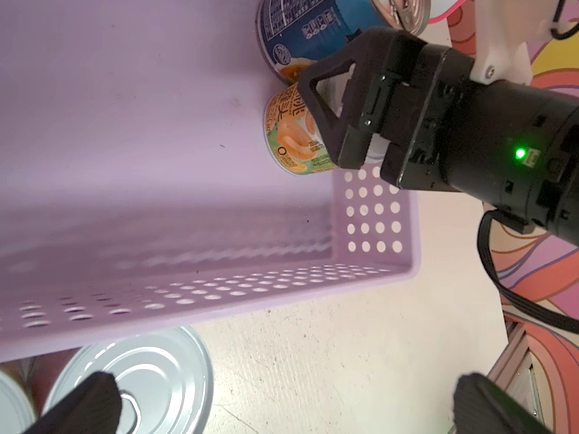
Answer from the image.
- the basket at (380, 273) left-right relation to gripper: right
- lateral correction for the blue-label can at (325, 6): right
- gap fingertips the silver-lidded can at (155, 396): 99 millimetres
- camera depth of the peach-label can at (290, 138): 275 millimetres
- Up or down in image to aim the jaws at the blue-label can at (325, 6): up
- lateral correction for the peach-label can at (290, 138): right 4 millimetres
